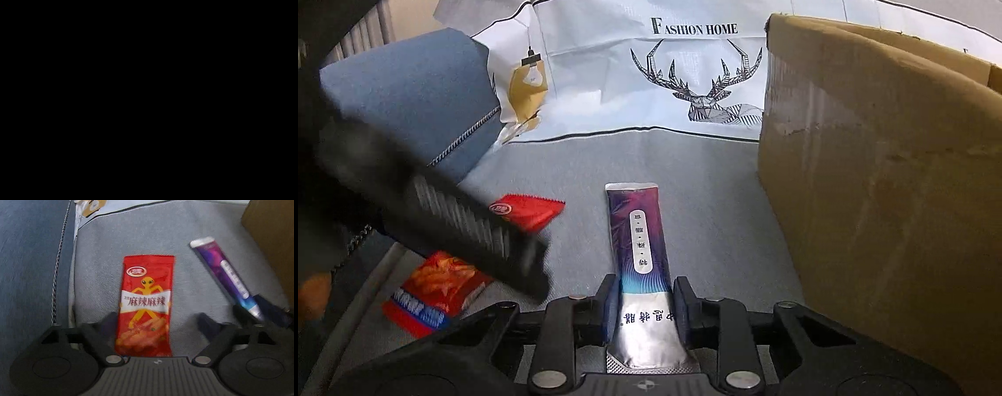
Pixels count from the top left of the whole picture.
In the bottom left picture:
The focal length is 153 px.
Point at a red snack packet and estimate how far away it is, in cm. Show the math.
Position in the image: (146, 303)
Edge pixels: (120, 304), (170, 306)
Size in the image = sqrt((170 - 120)^2 + (306 - 304)^2) = 50 px
Real size ≈ 5.3 cm
Distance from the camera = focal length * real size / size in the image = 153 * 5.3 / 50 = 16.2 cm
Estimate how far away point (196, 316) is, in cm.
15.1
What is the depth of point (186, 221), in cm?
21.6
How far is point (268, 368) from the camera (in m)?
0.043
